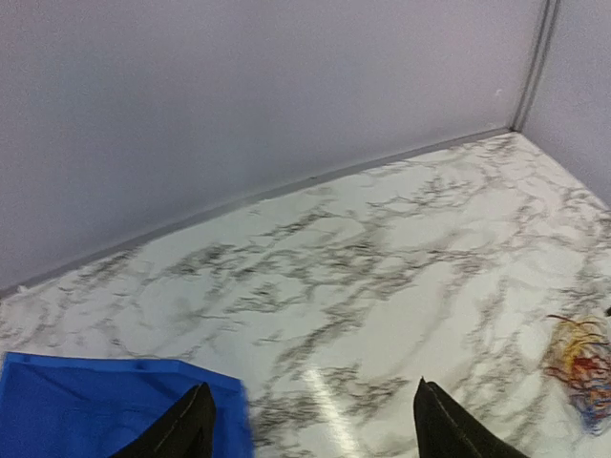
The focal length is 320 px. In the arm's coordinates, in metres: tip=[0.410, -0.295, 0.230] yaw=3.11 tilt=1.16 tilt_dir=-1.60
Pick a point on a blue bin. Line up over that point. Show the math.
Blue bin: pixel (67, 407)
Where the gripper would land: (316, 450)
Error right in the picture ≈ -0.281 m
Error up in the picture ≈ 0.004 m
Picture right, in the arm's axes = (cos(yaw), sin(yaw)) = (cos(3.11), sin(3.11)) = (-1.000, 0.032)
Picture up, in the arm's axes = (-sin(yaw), cos(yaw)) = (-0.032, -1.000)
Move = error right * picture right + error up * picture up = -0.281 * (-1.000, 0.032) + 0.004 * (-0.032, -1.000) = (0.281, -0.013) m
New position = tip + move = (0.410, -0.295) + (0.281, -0.013) = (0.691, -0.308) m
Distance to move = sqrt(0.281^2 + (-0.013)^2) = 0.281 m
Lined up before the move (within 0.02 m)? 0.281 >= 0.02, so no
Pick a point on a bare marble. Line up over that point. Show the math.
Bare marble: pixel (342, 290)
Where the gripper would land: (316, 450)
Error right in the picture ≈ 0.032 m
Error up in the picture ≈ 0.180 m
Picture right, in the arm's axes = (cos(yaw), sin(yaw)) = (cos(3.11), sin(3.11)) = (-1.000, 0.032)
Picture up, in the arm's axes = (-sin(yaw), cos(yaw)) = (-0.032, -1.000)
Move = error right * picture right + error up * picture up = 0.032 * (-1.000, 0.032) + 0.180 * (-0.032, -1.000) = (-0.038, -0.179) m
New position = tip + move = (0.410, -0.295) + (-0.038, -0.179) = (0.372, -0.474) m
Distance to move = sqrt((-0.038)^2 + (-0.179)^2) = 0.183 m
Lined up before the move (within 0.02 m)? 0.183 >= 0.02, so no
